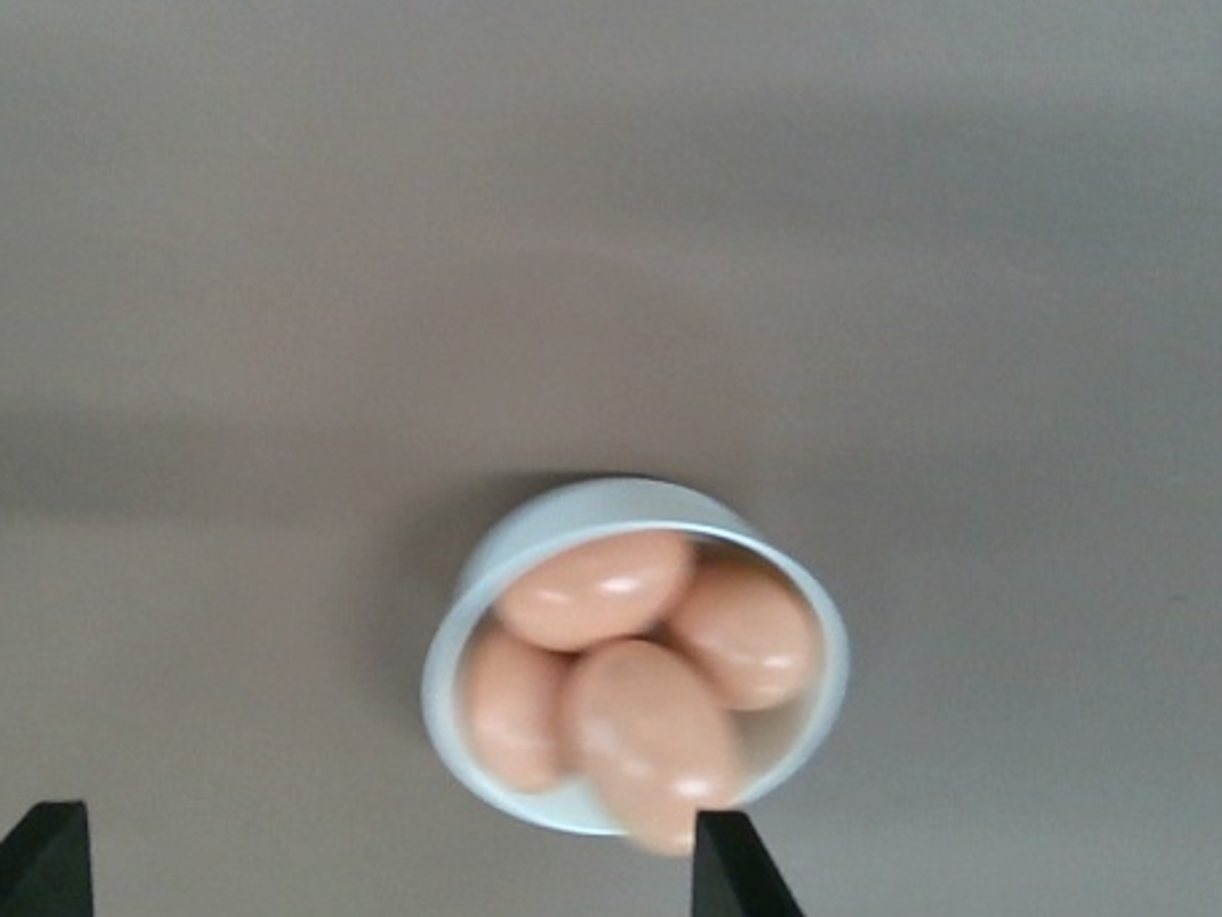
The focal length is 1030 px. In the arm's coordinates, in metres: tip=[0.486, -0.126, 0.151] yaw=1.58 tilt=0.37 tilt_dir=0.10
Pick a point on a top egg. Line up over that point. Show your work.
Top egg: pixel (652, 740)
Going straight down, the gripper lands at: (405, 410)
Error right in the picture ≈ 0.063 m
Error up in the picture ≈ -0.066 m
Picture right, in the arm's axes = (cos(yaw), sin(yaw)) = (cos(1.58), sin(1.58)) = (-0.009, 1.000)
Picture up, in the arm's axes = (-sin(yaw), cos(yaw)) = (-1.000, -0.009)
Move = error right × picture right + error up × picture up = 0.063 × (-0.009, 1.000) + (-0.066) × (-1.000, -0.009) = (0.065, 0.064) m
Goal = tip + move = (0.486, -0.126) + (0.065, 0.064) = (0.551, -0.062) m
Distance to move = √(0.065² + 0.064²) = 0.091 m
Lined up before the move (within 0.02 m)? 0.091 ≥ 0.02, so no
